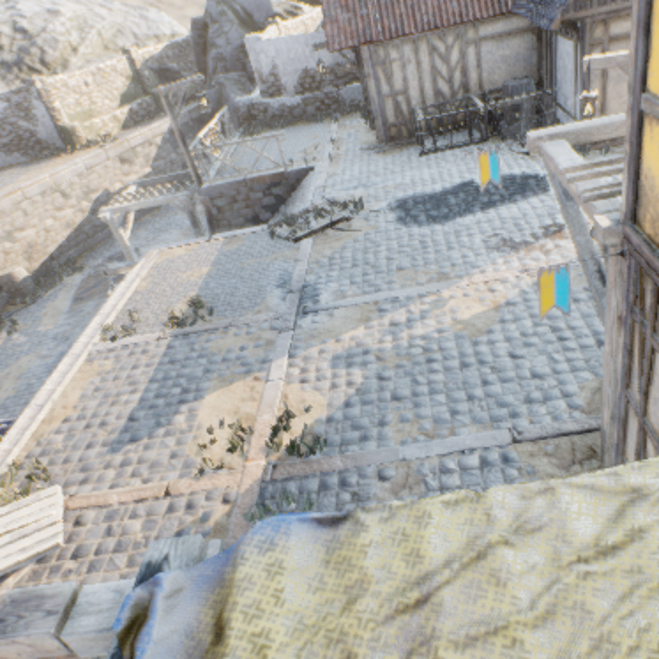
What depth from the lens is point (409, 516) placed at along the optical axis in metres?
2.42

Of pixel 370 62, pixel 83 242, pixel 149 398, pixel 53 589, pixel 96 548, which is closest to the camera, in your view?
pixel 53 589

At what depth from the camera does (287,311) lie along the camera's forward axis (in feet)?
35.5

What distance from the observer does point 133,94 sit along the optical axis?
3336 cm

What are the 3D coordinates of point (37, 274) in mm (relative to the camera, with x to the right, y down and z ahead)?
(-11989, -2155, 25641)

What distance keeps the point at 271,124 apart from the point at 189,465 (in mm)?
20017

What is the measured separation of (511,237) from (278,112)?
53.1 feet

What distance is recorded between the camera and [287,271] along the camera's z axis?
12565 millimetres

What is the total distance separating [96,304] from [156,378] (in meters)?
13.2

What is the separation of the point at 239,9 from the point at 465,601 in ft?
119

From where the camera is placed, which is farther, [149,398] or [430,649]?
[149,398]

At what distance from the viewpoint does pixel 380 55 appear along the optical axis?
17.4 m

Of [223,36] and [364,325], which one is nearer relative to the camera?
[364,325]

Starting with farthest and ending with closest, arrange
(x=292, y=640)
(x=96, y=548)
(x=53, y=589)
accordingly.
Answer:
(x=96, y=548) → (x=53, y=589) → (x=292, y=640)

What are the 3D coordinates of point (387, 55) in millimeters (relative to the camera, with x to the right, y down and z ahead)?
(1855, -8034, 17327)

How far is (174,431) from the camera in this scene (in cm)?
867

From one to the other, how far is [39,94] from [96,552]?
27.8 metres

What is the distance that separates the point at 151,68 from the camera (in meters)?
34.2

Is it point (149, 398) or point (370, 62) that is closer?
point (149, 398)

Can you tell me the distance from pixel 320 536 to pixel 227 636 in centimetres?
54

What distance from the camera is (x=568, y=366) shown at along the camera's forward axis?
24.9 ft

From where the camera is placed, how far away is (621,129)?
672cm

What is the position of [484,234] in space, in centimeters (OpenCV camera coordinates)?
(331, -196, 1169)
